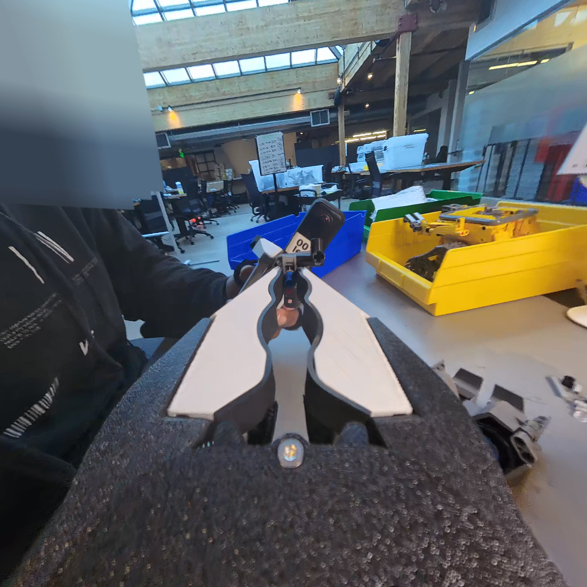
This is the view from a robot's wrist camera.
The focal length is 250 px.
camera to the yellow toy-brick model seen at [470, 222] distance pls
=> 35.4 centimeters
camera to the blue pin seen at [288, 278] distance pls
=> 14.0 centimeters
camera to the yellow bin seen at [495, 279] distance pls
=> 33.3 centimeters
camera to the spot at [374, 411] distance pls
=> 6.4 centimeters
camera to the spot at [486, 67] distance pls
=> 435.3 centimeters
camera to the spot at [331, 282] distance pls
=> 50.7 centimeters
